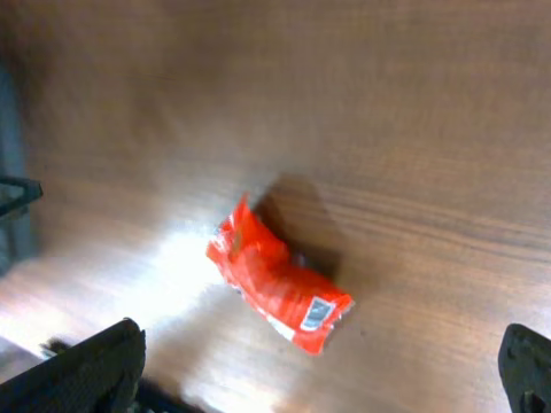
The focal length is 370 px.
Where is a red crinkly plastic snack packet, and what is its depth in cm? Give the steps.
Position in the image: (296, 298)
Opposite edges: (221, 225), (331, 329)
Apparent size = √((331 - 221)² + (329 - 225)²) = 151 px
Actual size ≈ 14.8 cm
Depth = focal length × actual size / apparent size = 370 × 14.8 / 151 = 36.3 cm
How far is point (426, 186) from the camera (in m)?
0.31
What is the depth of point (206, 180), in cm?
41.8
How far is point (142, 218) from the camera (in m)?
0.48
